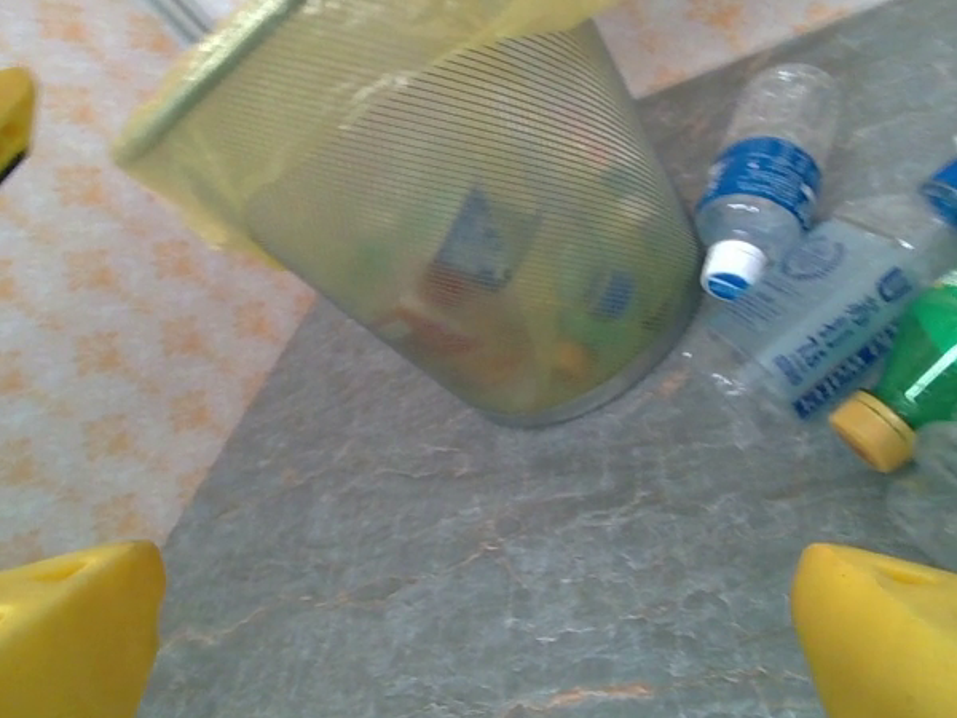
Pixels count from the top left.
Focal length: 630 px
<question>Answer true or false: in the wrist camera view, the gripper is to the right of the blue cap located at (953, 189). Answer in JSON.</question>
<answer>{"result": "false"}</answer>
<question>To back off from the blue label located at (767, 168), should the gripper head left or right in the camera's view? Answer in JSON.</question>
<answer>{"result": "left"}</answer>
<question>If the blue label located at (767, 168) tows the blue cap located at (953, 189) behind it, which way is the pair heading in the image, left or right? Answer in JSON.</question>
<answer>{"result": "left"}</answer>
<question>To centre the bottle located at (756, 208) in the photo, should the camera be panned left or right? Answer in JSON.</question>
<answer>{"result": "right"}</answer>
